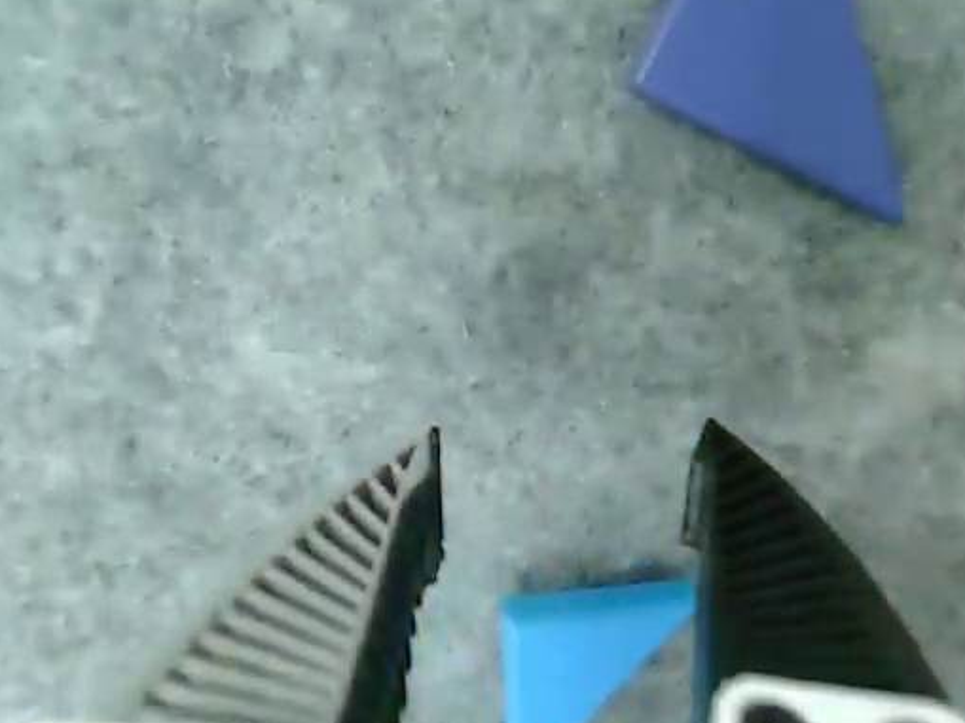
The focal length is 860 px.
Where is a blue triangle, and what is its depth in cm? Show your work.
Pixel: (573, 646)
Edge pixels: (511, 598), (609, 693)
Size in the image = √((609 − 511)² + (693 − 598)²) = 136 px
Physical size ≈ 2.3 cm
Depth = focal length × physical size ÷ size in the image = 860 × 2.3 ÷ 136 = 14.5 cm
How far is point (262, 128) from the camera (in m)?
0.134
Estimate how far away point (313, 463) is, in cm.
14.6
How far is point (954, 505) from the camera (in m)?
0.151
